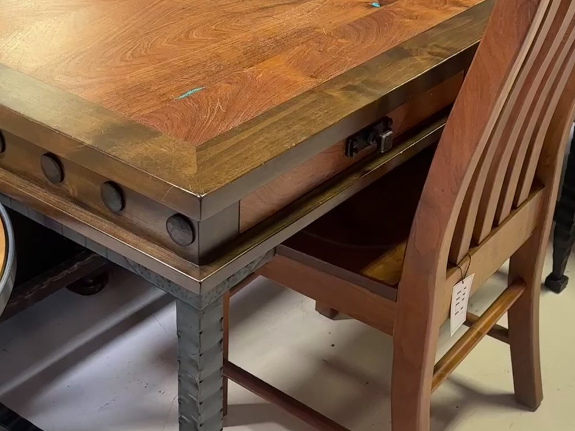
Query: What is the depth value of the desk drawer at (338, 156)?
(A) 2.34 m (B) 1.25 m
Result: A
